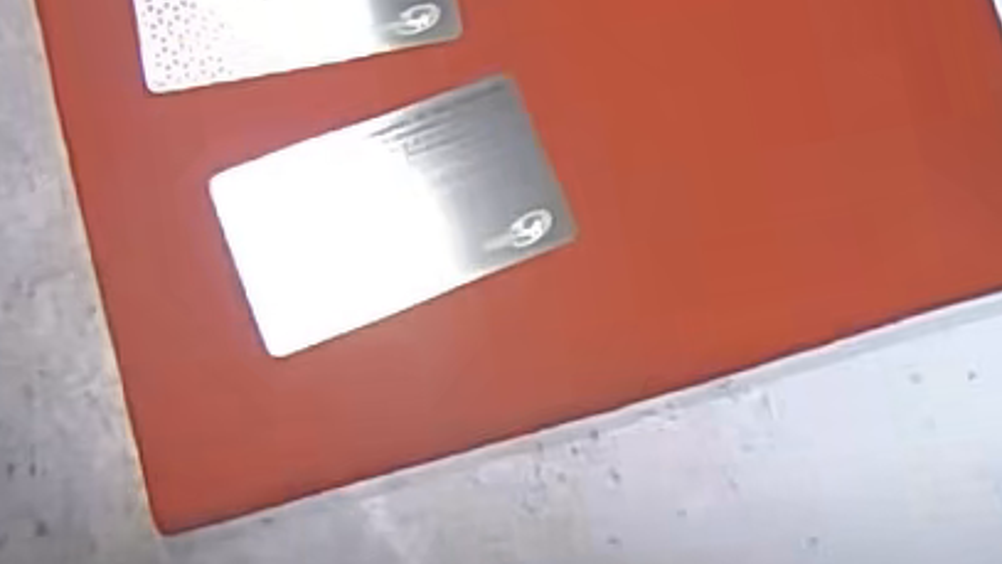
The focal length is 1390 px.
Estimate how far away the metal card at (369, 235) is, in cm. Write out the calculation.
Edge pixels: (236, 275), (547, 157)
Physical size ~ 9.1 cm
Size in pixels = sqrt((547 - 236)**2 + (275 - 157)**2) = 333 px
Distance = focal length * physical size / size in pixels = 1390 * 9.1 / 333 = 38.0 cm
